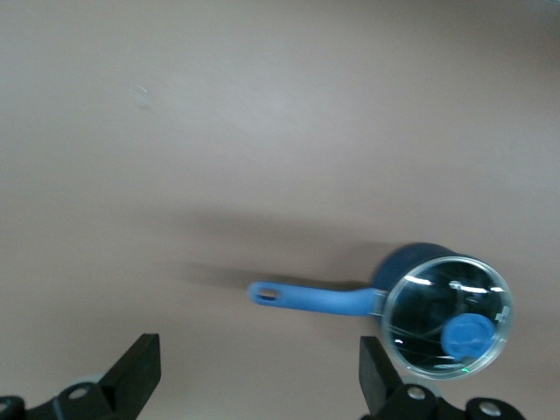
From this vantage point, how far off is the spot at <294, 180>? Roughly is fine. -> approx. 48 cm
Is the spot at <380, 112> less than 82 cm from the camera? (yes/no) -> yes
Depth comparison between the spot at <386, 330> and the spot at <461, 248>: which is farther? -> the spot at <461, 248>
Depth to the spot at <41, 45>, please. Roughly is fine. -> approx. 43 cm
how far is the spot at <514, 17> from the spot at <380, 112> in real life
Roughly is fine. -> approx. 22 cm
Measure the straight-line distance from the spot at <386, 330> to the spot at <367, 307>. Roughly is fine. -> approx. 4 cm
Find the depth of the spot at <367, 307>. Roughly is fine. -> approx. 43 cm
